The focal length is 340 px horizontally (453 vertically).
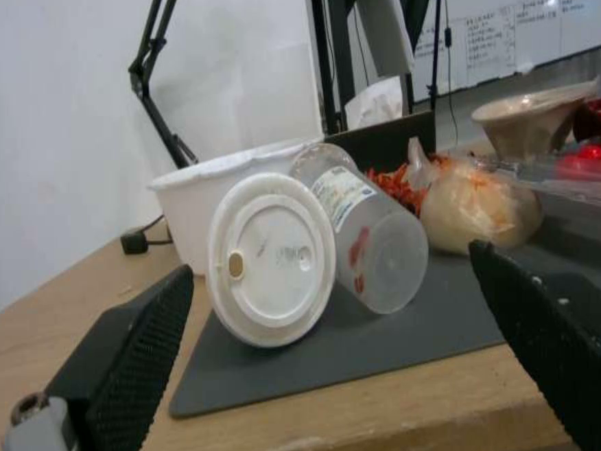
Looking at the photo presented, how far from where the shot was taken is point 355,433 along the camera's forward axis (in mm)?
157

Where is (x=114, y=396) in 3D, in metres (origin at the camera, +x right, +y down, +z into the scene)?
(-0.041, 0.028, 0.072)

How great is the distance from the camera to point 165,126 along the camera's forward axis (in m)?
0.672

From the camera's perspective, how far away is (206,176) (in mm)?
336

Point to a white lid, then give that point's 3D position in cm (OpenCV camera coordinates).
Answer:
(269, 259), at (-1.9, 1.7, 21.5)

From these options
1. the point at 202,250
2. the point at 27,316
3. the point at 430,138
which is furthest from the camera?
the point at 430,138

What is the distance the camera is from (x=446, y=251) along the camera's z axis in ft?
0.956

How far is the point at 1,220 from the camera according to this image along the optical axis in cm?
80.8

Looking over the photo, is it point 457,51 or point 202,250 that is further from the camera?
point 457,51

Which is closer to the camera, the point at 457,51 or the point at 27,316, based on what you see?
the point at 27,316

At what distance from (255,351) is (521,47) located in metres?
2.999

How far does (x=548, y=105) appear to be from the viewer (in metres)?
0.428

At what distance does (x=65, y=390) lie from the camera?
67 millimetres

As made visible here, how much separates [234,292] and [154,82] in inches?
26.51

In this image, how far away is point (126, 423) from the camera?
0.251 feet

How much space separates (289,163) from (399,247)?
15.9 centimetres

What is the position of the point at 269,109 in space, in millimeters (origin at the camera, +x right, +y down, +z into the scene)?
(-66, -187, 734)

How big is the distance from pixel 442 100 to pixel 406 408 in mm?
2734
